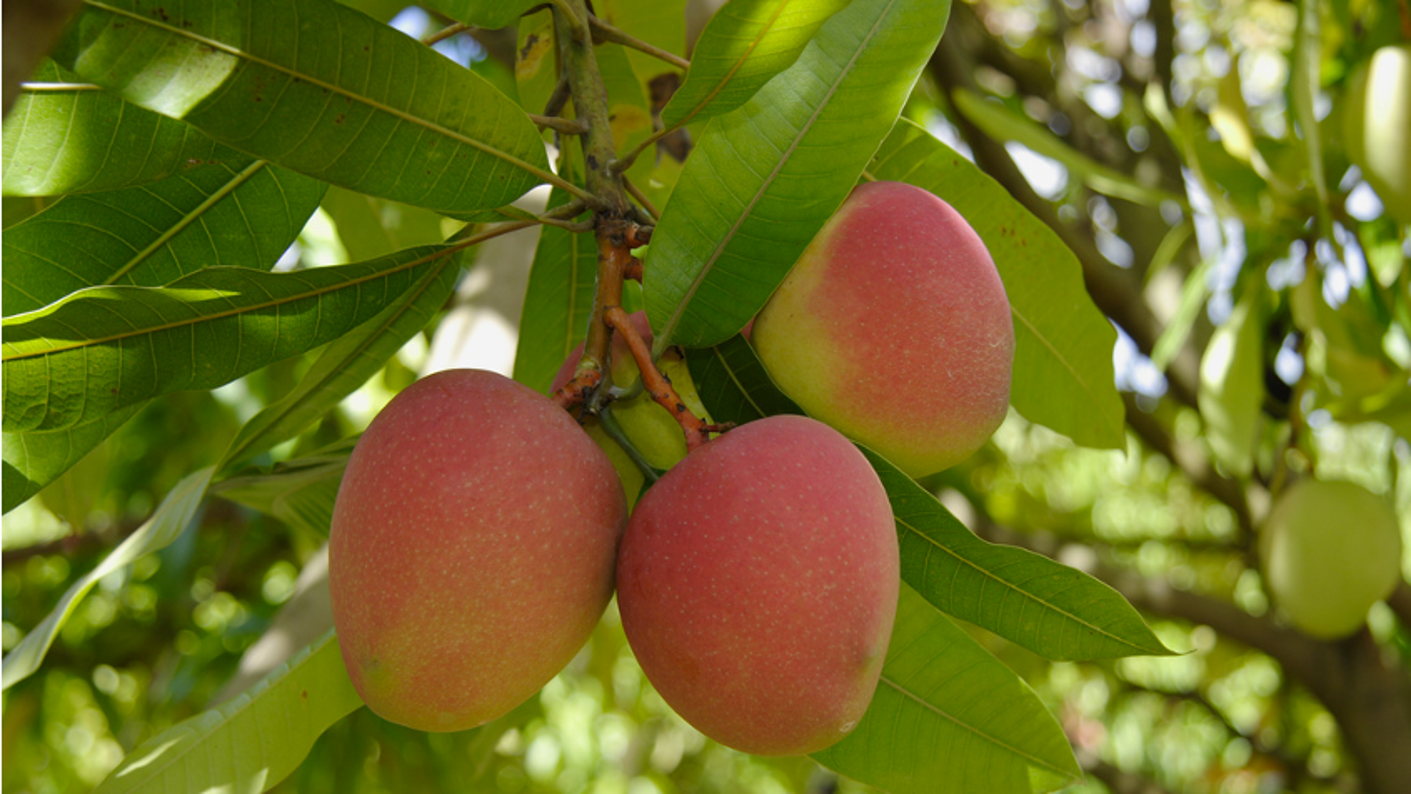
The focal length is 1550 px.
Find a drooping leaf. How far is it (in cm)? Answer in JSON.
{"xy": [953, 547], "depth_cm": 46.5}
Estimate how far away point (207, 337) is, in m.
0.45
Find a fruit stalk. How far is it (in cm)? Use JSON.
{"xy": [661, 382], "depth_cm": 44.8}
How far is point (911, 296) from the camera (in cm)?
45.3
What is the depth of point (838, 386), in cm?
45.6
